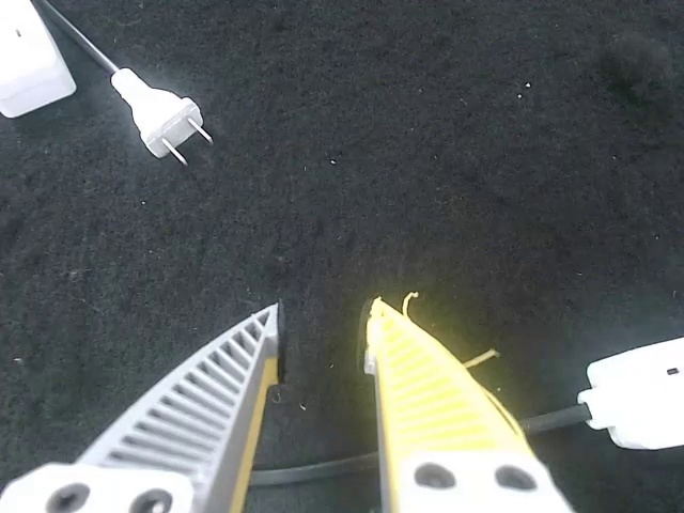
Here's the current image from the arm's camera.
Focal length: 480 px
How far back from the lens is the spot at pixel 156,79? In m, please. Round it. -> about 0.21 meters
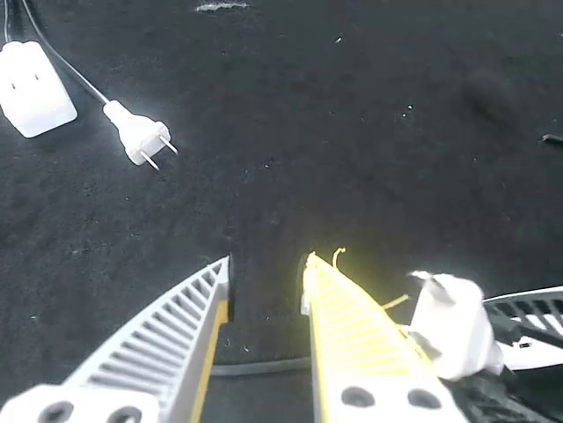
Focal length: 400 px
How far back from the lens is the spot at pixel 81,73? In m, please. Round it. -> about 0.24 meters
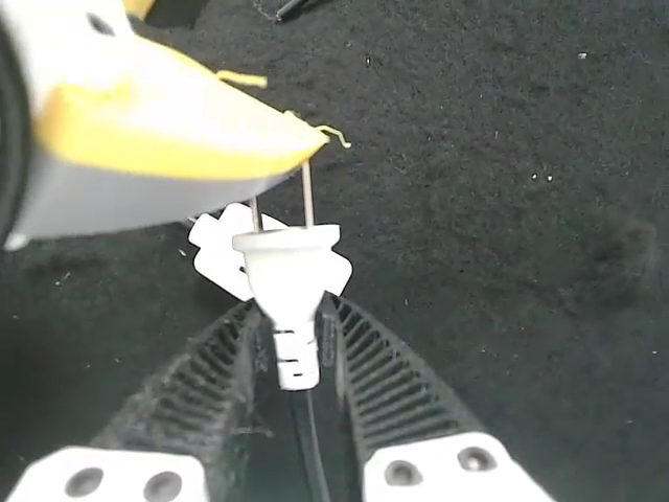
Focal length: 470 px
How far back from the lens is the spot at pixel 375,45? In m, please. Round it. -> about 0.20 meters
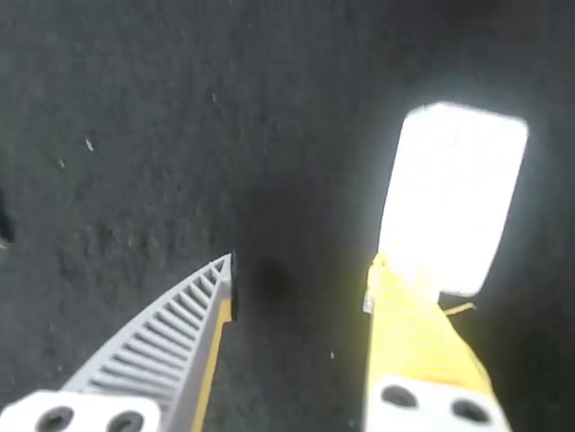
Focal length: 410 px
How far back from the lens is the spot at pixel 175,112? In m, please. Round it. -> about 0.14 meters
